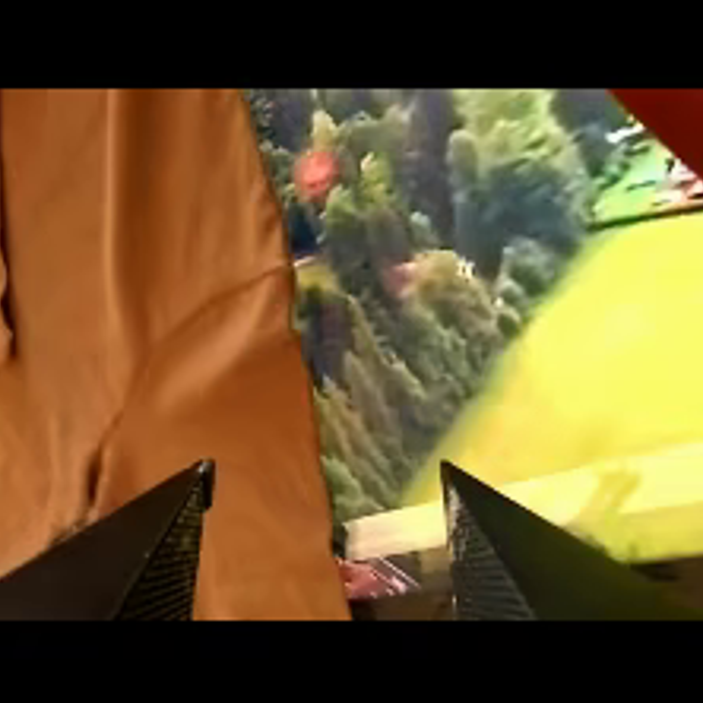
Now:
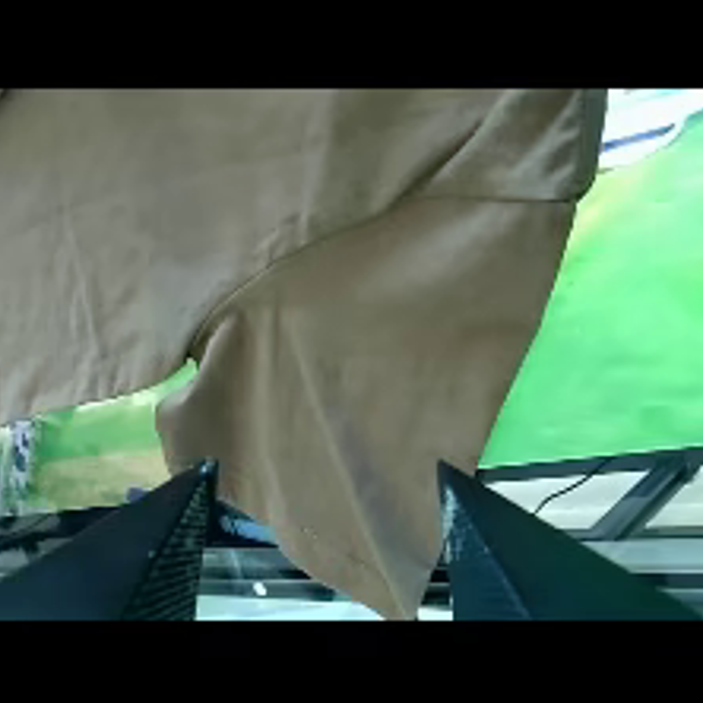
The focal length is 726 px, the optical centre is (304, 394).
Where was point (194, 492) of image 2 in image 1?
on the gripper
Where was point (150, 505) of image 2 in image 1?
on the gripper
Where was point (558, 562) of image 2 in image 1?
on the gripper
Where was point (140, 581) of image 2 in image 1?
on the gripper
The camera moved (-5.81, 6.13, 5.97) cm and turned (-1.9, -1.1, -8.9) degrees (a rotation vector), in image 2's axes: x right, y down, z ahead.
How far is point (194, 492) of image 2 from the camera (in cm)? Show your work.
Same point in image 1: it moves with the camera, so can't triangulate
Depth by eye ≈ 14.5 cm
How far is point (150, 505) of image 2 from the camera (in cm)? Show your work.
Same point in image 1: it moves with the camera, so can't triangulate
Depth by eye ≈ 13.5 cm
